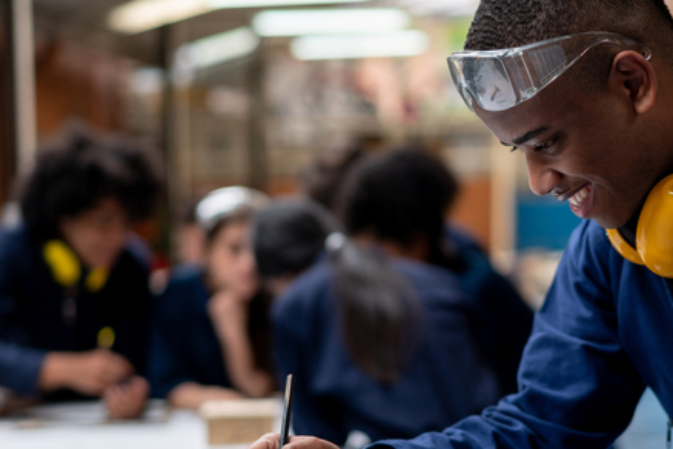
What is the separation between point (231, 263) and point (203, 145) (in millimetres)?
7447

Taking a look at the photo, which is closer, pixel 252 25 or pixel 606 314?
pixel 606 314

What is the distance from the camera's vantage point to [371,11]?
8843 mm

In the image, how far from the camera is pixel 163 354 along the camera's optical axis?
315 cm

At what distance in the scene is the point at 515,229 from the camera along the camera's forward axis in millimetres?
11522

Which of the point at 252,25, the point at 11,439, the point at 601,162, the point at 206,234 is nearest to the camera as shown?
the point at 601,162

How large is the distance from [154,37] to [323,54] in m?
2.04

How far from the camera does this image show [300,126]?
429 inches

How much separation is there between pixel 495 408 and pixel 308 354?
3.21 feet

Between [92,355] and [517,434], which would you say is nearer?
[517,434]

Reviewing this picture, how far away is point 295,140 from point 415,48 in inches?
68.0

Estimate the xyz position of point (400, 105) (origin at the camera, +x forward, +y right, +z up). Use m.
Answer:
(10.73, 0.71, 1.32)

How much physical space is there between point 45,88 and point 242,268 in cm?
615

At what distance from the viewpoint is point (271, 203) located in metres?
2.81

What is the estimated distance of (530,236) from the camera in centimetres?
1149

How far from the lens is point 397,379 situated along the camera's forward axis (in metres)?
2.15

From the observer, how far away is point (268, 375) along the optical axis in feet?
10.4

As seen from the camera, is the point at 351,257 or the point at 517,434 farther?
the point at 351,257

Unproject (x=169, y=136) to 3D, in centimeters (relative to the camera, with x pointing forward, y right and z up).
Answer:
(933, -156, 83)

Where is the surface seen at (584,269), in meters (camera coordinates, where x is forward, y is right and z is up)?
(1.32, 0.35, -0.06)

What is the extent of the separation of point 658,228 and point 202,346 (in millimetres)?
2268

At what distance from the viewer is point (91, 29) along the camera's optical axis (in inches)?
337

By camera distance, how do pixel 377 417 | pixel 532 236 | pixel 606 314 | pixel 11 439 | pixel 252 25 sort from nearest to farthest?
1. pixel 606 314
2. pixel 377 417
3. pixel 11 439
4. pixel 252 25
5. pixel 532 236
